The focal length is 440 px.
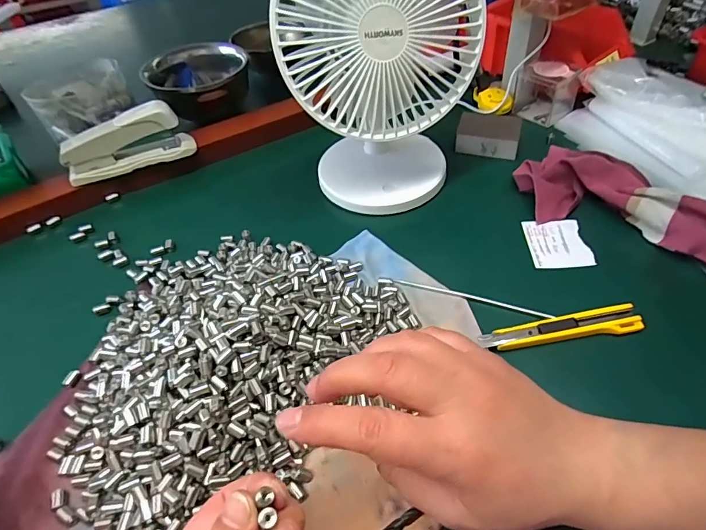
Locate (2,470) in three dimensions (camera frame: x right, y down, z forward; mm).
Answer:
(-226, 133, 306)

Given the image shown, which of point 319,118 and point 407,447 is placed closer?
point 407,447

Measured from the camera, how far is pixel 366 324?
1.104ft

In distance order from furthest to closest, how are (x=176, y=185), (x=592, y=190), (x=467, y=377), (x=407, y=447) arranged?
(x=176, y=185) > (x=592, y=190) > (x=467, y=377) > (x=407, y=447)

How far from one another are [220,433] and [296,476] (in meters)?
0.054

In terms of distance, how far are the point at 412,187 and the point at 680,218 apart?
24.1cm

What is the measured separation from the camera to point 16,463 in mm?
308

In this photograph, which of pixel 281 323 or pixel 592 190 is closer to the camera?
pixel 281 323

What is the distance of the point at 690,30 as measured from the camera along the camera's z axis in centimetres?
63.3

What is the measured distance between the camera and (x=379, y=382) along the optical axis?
192 millimetres

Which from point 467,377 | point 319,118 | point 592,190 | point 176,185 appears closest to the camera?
point 467,377

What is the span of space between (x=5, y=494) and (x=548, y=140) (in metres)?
0.565

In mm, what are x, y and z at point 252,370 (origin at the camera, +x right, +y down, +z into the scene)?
(-65, 70, 298)

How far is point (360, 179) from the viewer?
45.9 centimetres

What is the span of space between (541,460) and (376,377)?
0.271 ft

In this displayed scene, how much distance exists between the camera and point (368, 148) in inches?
19.50

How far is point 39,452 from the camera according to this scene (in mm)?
309

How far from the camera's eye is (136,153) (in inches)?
19.50

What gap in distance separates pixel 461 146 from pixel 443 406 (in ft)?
1.231

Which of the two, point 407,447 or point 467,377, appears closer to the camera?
point 407,447

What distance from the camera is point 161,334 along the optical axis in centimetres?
34.0

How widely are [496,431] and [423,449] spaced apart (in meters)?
0.035

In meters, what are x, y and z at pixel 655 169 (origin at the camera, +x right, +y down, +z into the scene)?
(0.327, -0.103, 0.447)
